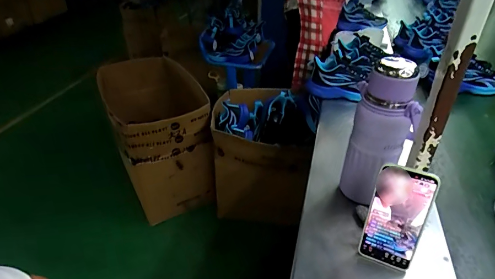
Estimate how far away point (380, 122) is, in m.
0.521
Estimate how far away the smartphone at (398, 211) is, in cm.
48.4
